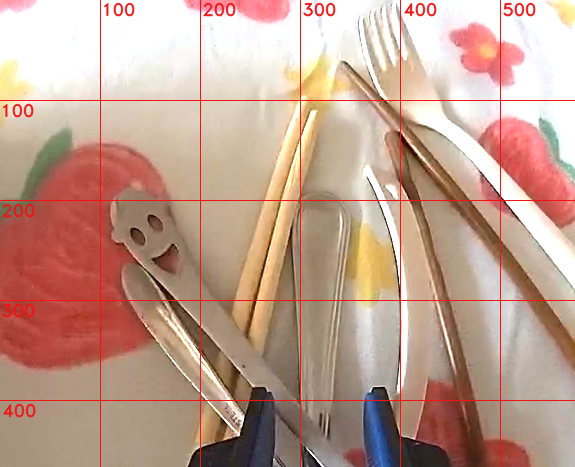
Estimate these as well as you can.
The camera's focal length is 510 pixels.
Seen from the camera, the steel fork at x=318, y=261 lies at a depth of 15.8 cm.
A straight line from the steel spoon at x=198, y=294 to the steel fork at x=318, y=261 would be 3.8 cm long.
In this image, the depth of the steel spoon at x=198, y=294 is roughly 14.9 cm.
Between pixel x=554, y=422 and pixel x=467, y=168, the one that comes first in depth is pixel x=554, y=422.
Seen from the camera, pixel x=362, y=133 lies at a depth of 17.7 cm.
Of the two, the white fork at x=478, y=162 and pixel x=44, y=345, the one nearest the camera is pixel x=44, y=345.
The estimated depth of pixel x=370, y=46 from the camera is 19.0 cm.
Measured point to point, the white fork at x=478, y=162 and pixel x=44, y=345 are 15.9 cm apart.
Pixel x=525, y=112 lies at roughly 19.1 cm from the camera.
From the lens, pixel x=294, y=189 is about 16.6 cm away.
